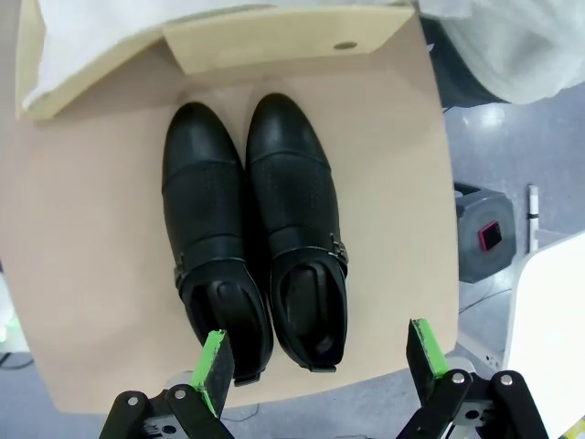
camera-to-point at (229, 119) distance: 13.2 inches.
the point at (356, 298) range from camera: 14.9 inches.
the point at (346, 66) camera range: 13.5 inches.
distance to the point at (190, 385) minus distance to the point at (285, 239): -6.6 inches.
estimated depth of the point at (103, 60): 8.5 inches.
